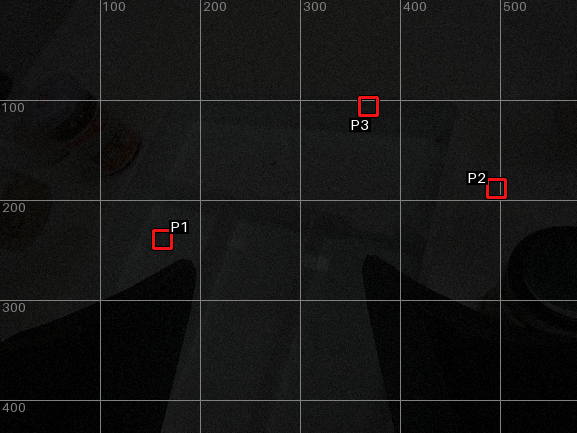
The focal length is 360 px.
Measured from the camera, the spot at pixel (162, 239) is 33 cm away.
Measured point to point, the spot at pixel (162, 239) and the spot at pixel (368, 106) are 22 cm apart.
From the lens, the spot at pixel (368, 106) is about 28 cm away.
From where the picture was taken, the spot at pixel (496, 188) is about 25 cm away.
